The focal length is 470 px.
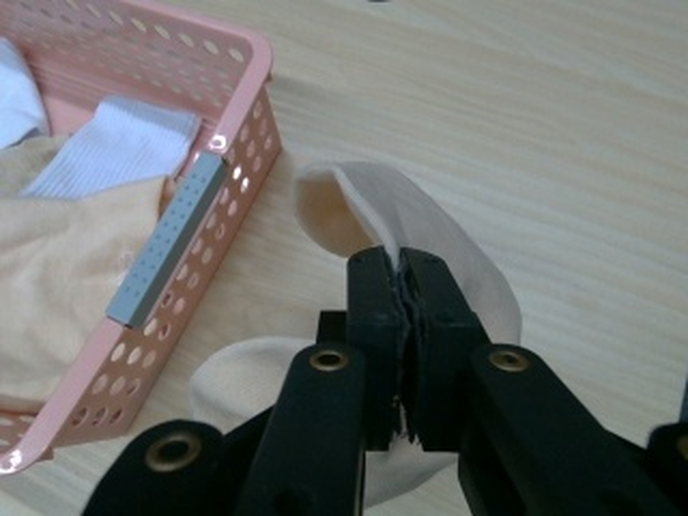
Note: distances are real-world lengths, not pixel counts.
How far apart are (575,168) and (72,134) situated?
315mm

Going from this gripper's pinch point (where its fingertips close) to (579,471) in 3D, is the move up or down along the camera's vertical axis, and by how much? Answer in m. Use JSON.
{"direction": "down", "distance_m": 0.017}

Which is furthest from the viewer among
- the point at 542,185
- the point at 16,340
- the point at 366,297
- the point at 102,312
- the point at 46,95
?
the point at 46,95

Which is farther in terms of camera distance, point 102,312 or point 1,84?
point 1,84

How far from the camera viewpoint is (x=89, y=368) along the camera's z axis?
0.175 m

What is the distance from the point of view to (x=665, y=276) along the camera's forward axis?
0.821 feet

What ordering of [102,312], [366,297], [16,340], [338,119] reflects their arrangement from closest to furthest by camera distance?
[366,297], [16,340], [102,312], [338,119]

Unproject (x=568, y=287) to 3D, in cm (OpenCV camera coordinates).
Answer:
(12.3, 1.6, 25.3)

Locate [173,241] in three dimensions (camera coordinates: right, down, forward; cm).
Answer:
(-6.9, -0.6, 18.9)

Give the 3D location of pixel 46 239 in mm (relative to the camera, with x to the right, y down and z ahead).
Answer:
(-153, -9, 242)

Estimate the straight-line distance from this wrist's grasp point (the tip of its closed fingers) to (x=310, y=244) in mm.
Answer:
165

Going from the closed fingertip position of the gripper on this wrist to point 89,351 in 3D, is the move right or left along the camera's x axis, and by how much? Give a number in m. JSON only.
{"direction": "left", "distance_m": 0.107}

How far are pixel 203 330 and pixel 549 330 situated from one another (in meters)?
0.188

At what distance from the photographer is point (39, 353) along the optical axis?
0.745ft

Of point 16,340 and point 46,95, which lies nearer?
point 16,340

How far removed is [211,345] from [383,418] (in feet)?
0.644

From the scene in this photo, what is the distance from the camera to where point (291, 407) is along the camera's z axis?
0.205ft

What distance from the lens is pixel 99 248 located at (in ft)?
0.811

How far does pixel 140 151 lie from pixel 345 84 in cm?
13.7

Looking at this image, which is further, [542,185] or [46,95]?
[46,95]

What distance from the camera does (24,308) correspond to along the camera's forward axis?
0.234 meters

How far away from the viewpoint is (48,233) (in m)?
0.243

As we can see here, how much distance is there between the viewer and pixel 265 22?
332 millimetres

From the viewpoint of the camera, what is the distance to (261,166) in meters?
0.274

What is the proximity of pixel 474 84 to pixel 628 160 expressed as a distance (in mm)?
104

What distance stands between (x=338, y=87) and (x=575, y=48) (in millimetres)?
158

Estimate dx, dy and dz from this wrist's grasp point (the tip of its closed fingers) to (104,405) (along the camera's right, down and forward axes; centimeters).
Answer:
(-11.9, 6.0, 10.0)
